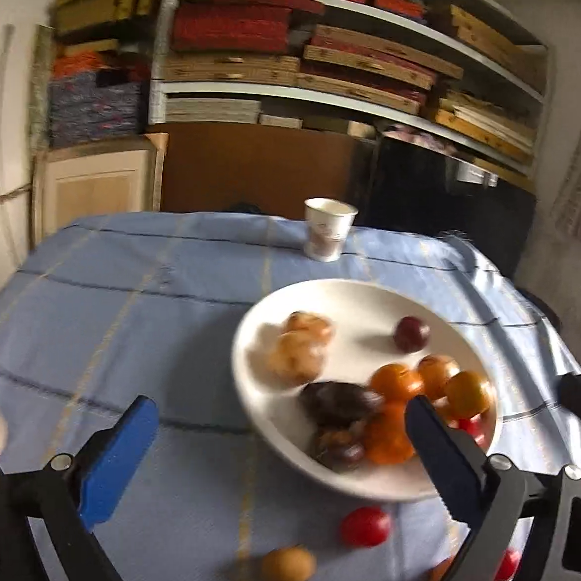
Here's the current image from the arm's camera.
**The white bowl seen at (384, 478) never gets reached by a sideways scan starting at the image centre if the scan goes which way, left or right?
a) right b) left**
b

**Holding which one near the lens would let the robot see less of the scene, the red tomato seen at (365, 526) or the paper cup?
a) the red tomato b) the paper cup**
b

**To fill a windowsill from end to end, which would you need a smaller number of, the red tomato seen at (365, 526) or the paper cup?
a) the red tomato b) the paper cup**
b

**If the image is revealed gradually from the bottom up, which of the red tomato seen at (365, 526) or the paper cup appears last?
a) the paper cup b) the red tomato**
a

